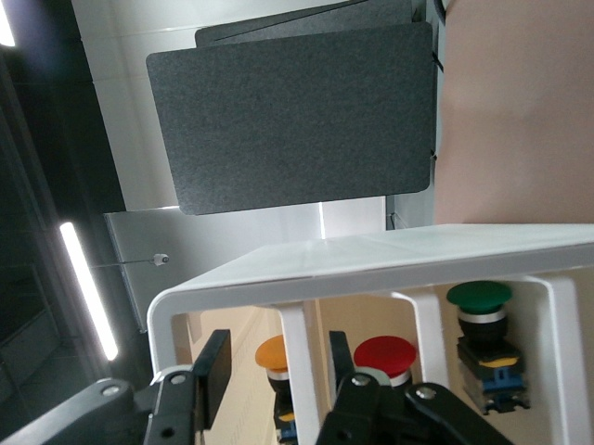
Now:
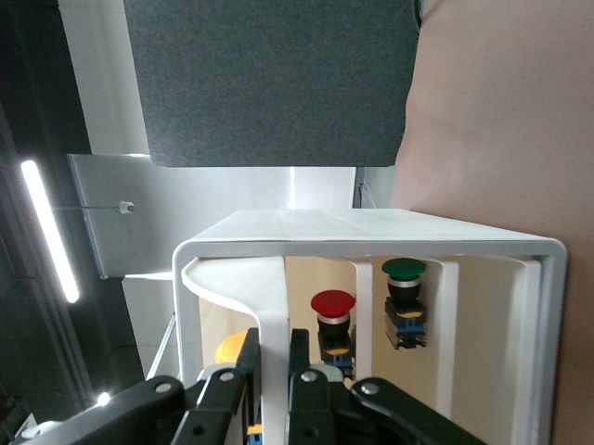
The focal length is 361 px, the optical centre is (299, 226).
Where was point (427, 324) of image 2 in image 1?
[527, 374]
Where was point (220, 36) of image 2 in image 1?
[237, 84]
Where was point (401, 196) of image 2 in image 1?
[446, 211]
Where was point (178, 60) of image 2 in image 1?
[200, 112]
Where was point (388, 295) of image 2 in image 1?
[461, 335]
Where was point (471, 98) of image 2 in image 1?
[528, 73]
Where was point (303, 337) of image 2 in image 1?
on the gripper
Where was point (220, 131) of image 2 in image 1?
[245, 174]
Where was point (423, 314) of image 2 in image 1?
[520, 361]
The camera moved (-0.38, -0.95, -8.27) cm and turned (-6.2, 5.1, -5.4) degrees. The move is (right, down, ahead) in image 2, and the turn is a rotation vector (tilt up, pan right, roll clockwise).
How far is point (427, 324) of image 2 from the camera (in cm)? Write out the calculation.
Same point in image 1: (527, 374)
Lens distortion: small
Corrected for the turn = (527, 374) rotated by (6.2, -5.1, 5.4) degrees = (465, 342)
Shift in x = 465 - 427 = 38 px
Pixels from centre = 465 - 299 = 166 px
Depth = (focal length × move right - pixels from centre × move ahead) / shift = (361 × (-0.38) - 166 × (-8.27)) / 38 = (-137.18 - (-1372.82)) / 38 = 1235.64 / 38 = 32.5 cm
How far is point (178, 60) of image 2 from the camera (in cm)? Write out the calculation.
Same point in image 1: (200, 112)
Lens distortion: small
Corrected for the turn = (200, 112) rotated by (6.2, -5.1, 5.4) degrees = (173, 52)
Shift in y = 52 - 60 = -8 px, too small to triangulate
Estimated depth ≈ 241.6 cm
